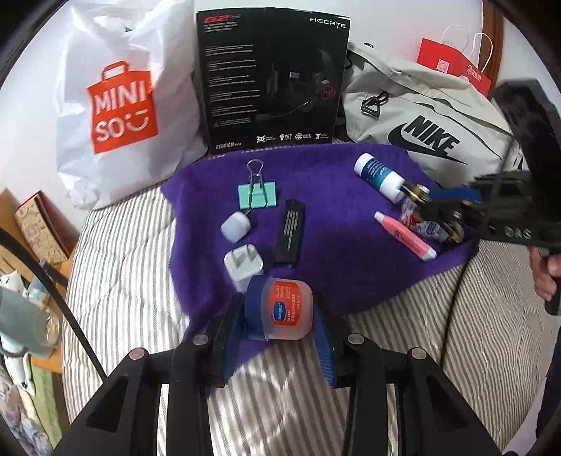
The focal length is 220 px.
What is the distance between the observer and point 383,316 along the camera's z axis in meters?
0.176

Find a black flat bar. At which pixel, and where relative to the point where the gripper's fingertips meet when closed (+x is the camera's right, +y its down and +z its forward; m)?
[290, 232], offset (0.014, -0.046, 0.079)

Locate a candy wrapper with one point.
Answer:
(425, 224)

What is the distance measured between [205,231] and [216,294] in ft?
0.245

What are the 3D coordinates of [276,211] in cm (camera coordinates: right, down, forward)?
(0.0, -3.6, 23.9)

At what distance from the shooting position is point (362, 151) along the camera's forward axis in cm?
28.5

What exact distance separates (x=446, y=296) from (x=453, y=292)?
0.047ft

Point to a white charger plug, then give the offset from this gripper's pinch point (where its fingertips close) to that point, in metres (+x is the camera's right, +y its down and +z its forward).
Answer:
(243, 269), offset (-0.026, -0.014, 0.037)

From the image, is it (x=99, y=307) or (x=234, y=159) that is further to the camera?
(x=234, y=159)

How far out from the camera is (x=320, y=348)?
8.8 centimetres

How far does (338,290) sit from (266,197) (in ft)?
0.414

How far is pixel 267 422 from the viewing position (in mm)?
124

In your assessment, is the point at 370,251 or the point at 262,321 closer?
the point at 262,321

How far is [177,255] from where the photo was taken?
0.167 meters

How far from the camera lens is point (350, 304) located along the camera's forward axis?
180 mm

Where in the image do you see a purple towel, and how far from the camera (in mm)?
(332, 224), 230 mm

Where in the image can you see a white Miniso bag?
(122,105)

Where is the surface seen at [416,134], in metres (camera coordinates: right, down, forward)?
(0.221, -0.173, 0.259)

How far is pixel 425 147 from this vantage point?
26.2cm

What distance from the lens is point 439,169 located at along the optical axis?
10.61 inches

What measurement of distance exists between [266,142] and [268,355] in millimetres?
300

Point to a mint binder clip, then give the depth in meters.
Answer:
[257,195], 0.236 meters

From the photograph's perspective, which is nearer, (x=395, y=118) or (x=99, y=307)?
(x=99, y=307)
